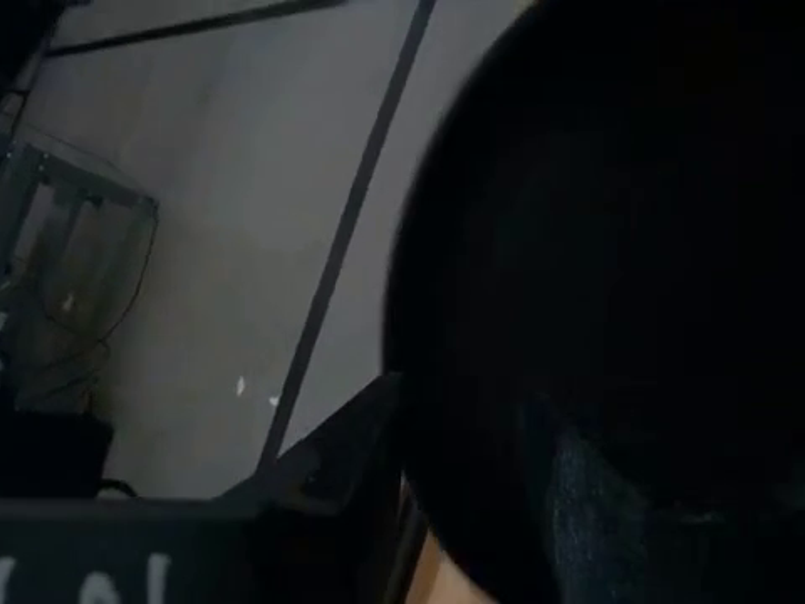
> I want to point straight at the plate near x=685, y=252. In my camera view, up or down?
Up
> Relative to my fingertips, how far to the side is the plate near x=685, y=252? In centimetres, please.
6.6 cm right
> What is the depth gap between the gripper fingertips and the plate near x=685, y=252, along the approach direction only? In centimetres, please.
About 5.4 cm
